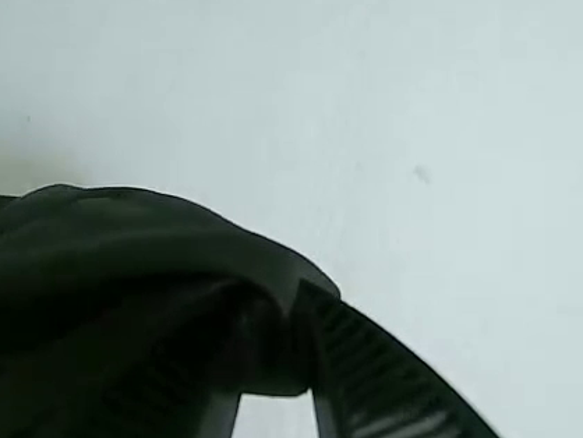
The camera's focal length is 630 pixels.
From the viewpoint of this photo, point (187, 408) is 9.7cm away.
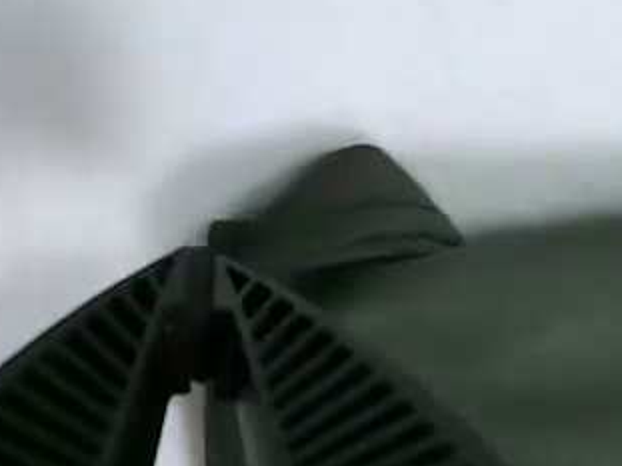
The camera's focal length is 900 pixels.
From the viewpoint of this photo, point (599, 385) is 16.6cm away.
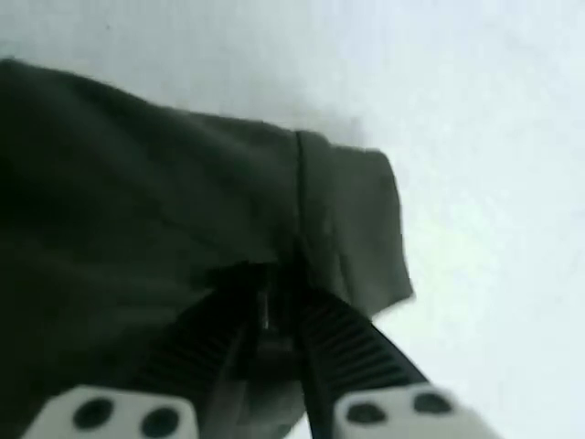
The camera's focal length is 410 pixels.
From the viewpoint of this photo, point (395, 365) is 8.9cm away.
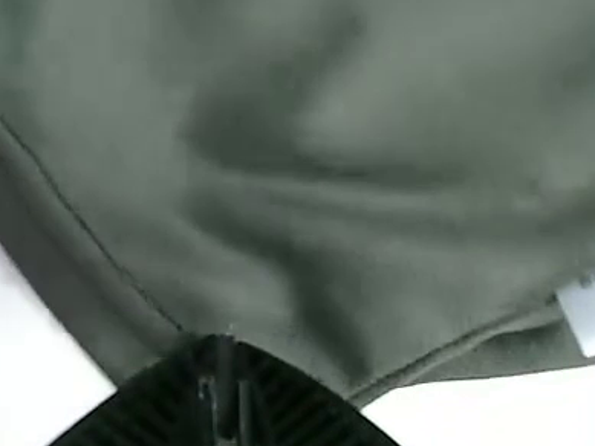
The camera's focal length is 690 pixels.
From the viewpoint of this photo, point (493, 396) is 16.0cm away.
